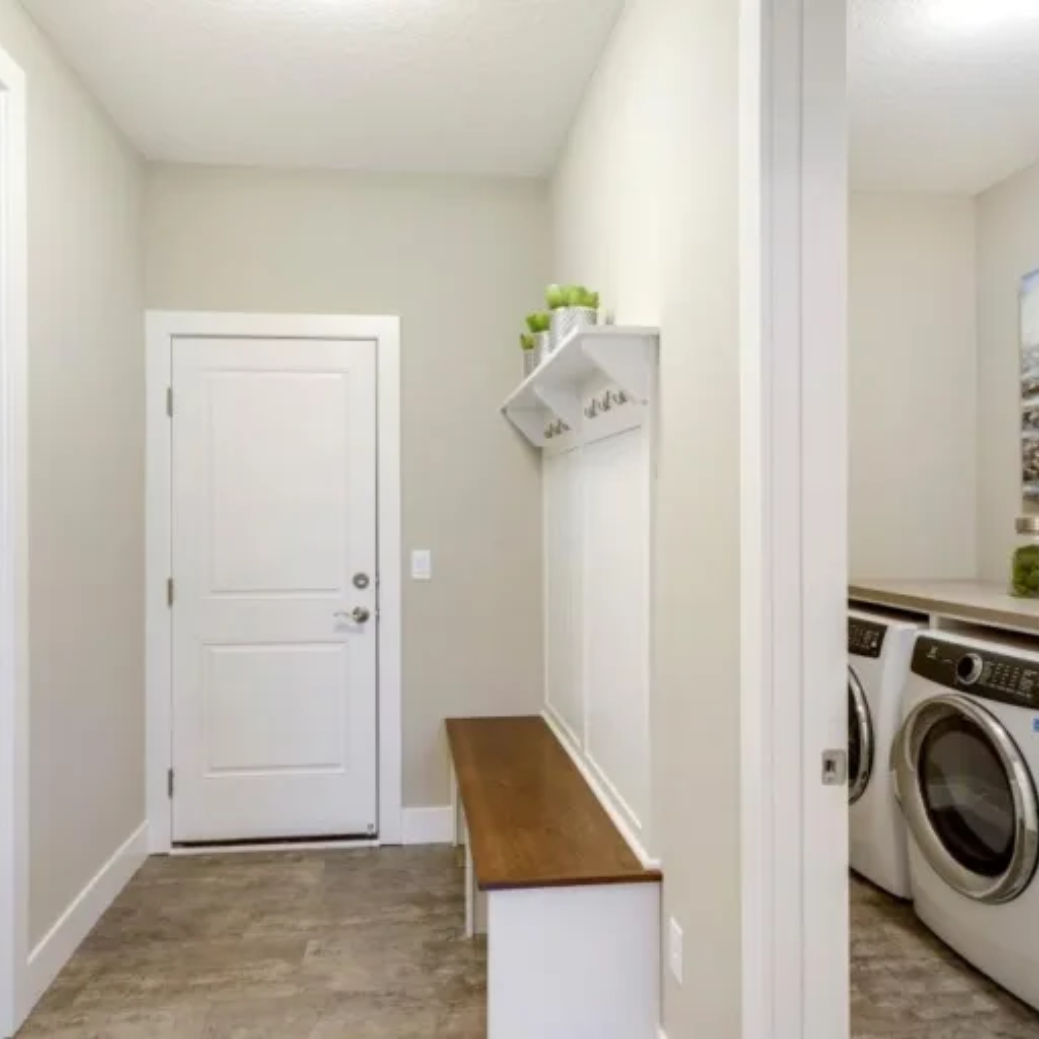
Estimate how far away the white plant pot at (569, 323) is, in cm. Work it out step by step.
Edge pixels: (551, 337), (597, 311)
Physical size ≈ 14.6 cm
Size in the image = √((597 - 551)² + (337 - 311)²) = 53 px
Focal length ≈ 850 px
Depth = focal length · physical size / size in the image = 850 · 14.6 / 53 = 234.2 cm
